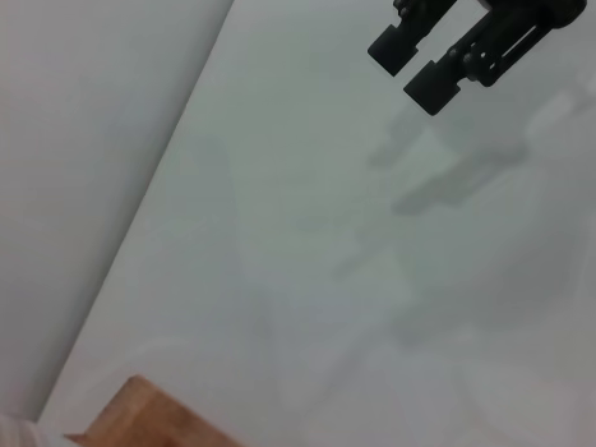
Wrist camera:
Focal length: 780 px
relative depth point (158, 124) wrt point (135, 414): 29.1 centimetres
camera range to point (24, 340): 49.5 centimetres
point (338, 65) z distance from camera: 52.9 centimetres
point (433, 35) camera distance: 50.7 centimetres
point (77, 290) depth from viewpoint: 52.3 centimetres
point (254, 120) camera depth: 53.6 centimetres
estimated 3D distance, point (338, 65) to point (135, 414): 31.3 centimetres
estimated 3D distance, point (158, 124) to point (77, 290): 13.7 centimetres
